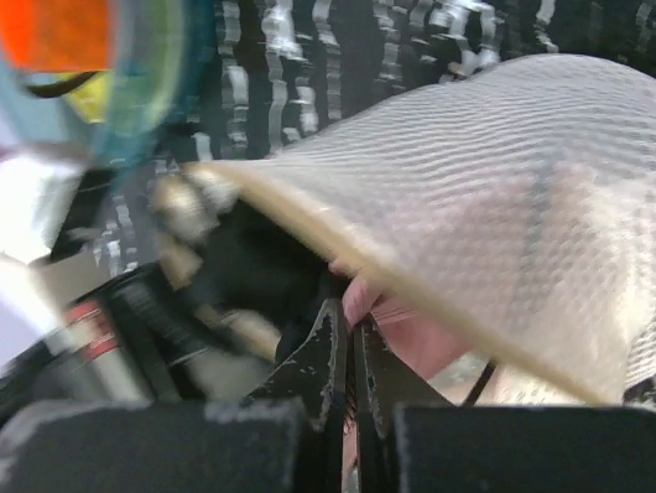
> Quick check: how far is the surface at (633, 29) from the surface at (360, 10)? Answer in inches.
5.7 inches
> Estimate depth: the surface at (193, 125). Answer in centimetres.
41.6 centimetres
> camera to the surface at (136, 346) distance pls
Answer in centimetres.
19.0 centimetres
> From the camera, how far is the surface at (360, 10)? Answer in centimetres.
27.7 centimetres
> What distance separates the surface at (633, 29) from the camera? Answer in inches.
7.5 inches
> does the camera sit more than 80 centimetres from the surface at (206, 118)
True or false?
false
